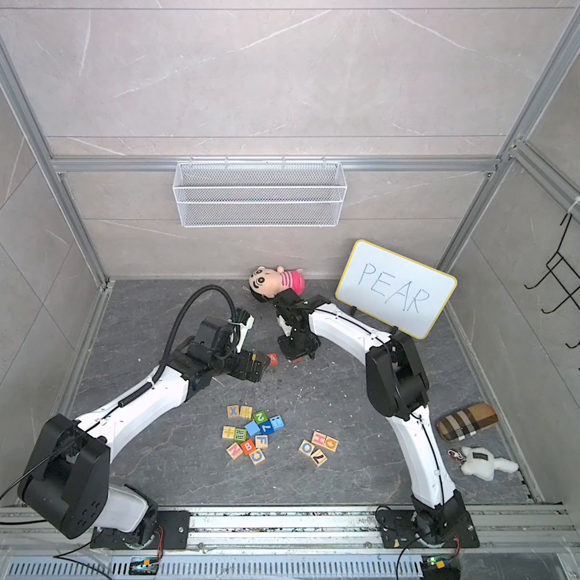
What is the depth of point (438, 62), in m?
0.775
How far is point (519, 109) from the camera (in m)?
0.849
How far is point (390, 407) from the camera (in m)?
0.602
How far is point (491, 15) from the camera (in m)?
0.712
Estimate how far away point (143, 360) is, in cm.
102.8
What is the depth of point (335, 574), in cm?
71.1
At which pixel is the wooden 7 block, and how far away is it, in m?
(318, 457), 0.838 m
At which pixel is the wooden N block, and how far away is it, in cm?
(235, 450), 84.9 cm
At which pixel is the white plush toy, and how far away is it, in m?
(480, 463), 0.812 m
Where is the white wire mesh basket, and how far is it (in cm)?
(203, 200), 95.5 cm
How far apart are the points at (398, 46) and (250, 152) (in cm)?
39.3
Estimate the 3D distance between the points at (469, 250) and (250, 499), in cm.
98.3
